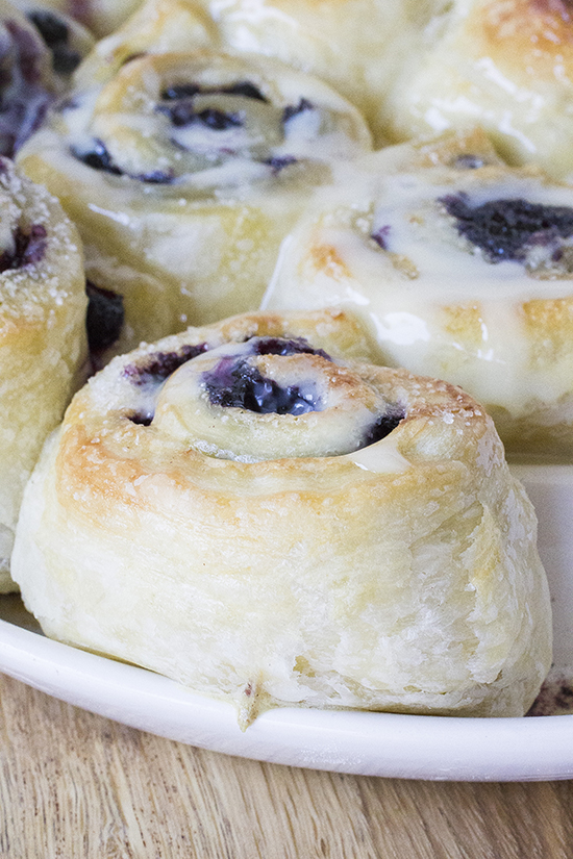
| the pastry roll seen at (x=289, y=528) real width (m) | 0.07 |
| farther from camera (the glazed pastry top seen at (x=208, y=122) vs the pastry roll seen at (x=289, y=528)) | glazed pastry top |
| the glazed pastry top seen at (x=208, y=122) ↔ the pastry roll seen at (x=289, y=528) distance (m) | 0.11 |
